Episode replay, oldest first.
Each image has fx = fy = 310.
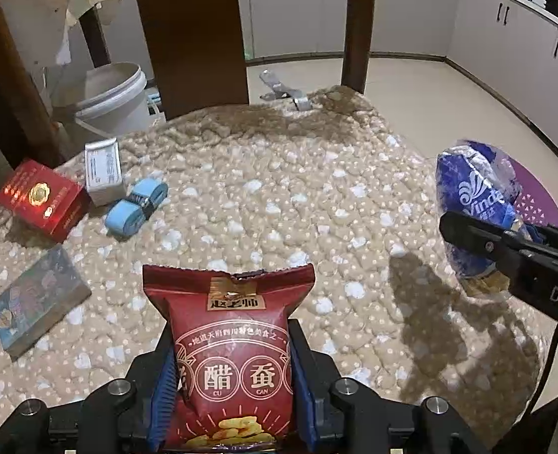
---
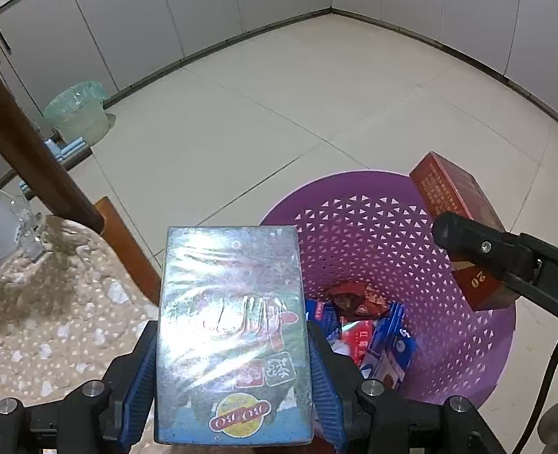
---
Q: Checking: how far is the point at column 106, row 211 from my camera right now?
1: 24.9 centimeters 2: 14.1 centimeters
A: 1
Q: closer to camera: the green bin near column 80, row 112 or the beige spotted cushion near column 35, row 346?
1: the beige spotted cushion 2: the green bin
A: 1
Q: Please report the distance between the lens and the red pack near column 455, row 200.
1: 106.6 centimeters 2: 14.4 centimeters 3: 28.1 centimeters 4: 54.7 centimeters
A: 2
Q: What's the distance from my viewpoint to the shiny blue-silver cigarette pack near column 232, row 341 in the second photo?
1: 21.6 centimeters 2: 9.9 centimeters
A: 2
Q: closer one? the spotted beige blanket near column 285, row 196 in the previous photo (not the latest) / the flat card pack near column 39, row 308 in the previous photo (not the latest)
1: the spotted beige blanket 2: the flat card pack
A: 2
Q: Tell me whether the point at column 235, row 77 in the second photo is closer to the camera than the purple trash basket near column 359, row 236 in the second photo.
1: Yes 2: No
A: 2
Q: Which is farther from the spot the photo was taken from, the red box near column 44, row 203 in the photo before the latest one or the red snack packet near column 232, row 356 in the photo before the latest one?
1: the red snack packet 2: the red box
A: 2
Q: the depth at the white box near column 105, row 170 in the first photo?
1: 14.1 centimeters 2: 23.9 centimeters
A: 2
